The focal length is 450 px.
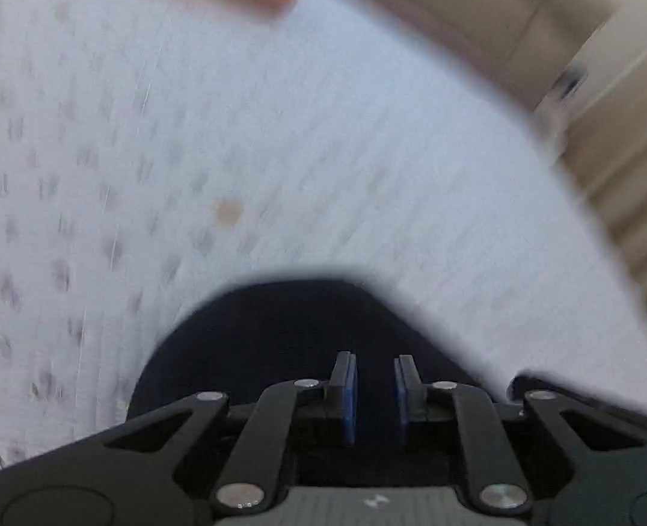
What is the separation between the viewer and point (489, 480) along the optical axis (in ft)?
0.198

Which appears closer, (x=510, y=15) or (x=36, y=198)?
(x=36, y=198)

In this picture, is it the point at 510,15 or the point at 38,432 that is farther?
the point at 510,15

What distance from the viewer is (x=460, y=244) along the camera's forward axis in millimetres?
472

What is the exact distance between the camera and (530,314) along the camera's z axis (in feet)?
1.564

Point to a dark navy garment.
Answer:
(291,334)

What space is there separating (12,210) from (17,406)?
10.5 centimetres

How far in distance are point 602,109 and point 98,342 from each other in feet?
7.288

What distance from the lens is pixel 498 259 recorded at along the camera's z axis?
511mm

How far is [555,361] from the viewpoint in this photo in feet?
1.474

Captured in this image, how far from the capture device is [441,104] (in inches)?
30.85

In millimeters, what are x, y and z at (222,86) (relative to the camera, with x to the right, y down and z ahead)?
(-96, -161, 386)

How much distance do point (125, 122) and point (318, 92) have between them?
264 mm

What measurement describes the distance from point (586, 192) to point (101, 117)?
198.9cm

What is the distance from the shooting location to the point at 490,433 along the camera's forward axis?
0.075 metres

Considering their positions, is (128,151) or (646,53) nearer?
(128,151)

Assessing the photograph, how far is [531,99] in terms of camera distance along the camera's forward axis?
4.896ft

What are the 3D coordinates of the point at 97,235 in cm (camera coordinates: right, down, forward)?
(-12.5, -1.4, 22.6)
